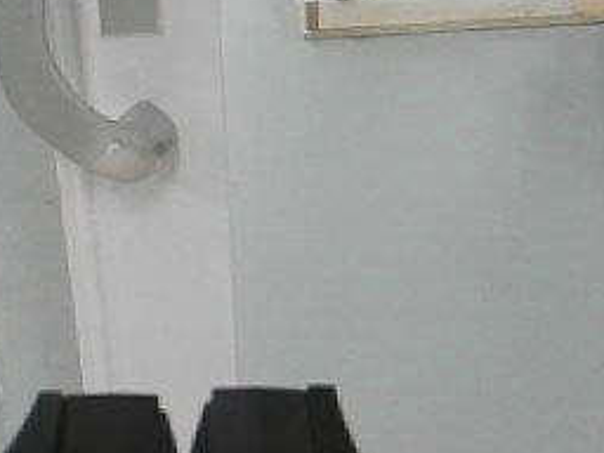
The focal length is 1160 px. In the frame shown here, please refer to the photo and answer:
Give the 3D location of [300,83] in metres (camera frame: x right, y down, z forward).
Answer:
(-0.002, -0.314, 2.549)

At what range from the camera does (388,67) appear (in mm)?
2613

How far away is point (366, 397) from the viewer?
158.2 cm

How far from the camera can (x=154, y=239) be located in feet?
1.751

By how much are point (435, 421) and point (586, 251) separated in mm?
506

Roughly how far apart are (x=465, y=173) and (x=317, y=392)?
2067 mm

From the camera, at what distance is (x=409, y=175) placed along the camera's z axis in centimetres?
215.5

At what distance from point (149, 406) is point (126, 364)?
1.526 ft

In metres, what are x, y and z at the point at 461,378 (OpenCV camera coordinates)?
(0.214, 0.206, 1.619)

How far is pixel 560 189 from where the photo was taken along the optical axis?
209.5 cm

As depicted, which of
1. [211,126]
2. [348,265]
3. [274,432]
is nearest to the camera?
[274,432]

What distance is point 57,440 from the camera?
0.338 ft

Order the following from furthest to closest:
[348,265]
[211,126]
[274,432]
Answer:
[348,265] > [211,126] > [274,432]

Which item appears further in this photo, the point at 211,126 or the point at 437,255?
the point at 437,255

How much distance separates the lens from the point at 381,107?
7.973 ft

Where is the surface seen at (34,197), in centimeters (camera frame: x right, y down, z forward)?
(-12.3, -1.3, 52.5)

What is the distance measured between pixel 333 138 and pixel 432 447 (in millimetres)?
928

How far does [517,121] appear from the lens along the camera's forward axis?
92.13 inches

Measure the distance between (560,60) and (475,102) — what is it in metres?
0.309

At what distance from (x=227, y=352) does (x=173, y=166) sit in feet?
0.345

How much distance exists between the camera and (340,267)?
187.6 centimetres

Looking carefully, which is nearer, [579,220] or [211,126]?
[211,126]
